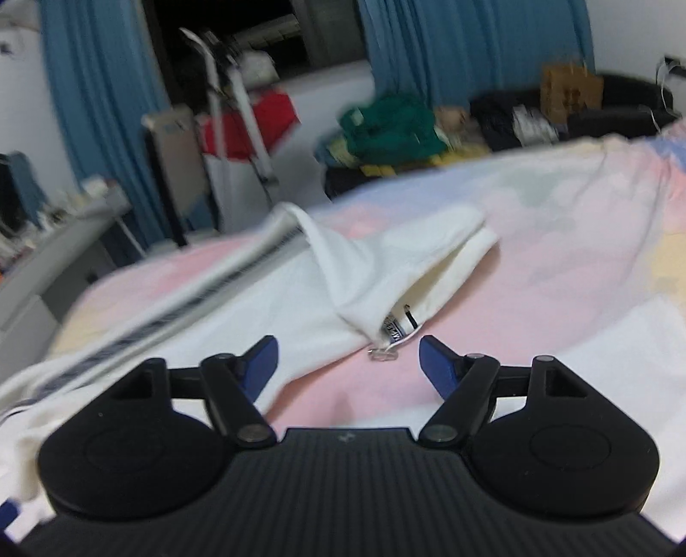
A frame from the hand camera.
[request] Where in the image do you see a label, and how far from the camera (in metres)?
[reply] 397,332, 0.263 m
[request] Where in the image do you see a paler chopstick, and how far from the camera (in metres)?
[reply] There isn't a paler chopstick in this view.
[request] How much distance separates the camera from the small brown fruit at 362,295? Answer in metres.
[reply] There isn't a small brown fruit in this view.
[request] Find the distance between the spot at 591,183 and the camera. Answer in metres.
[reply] Depth: 0.374 m.
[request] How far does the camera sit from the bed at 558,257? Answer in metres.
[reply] 0.289 m or so.
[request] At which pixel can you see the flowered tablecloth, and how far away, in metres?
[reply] The camera can't see the flowered tablecloth from here.
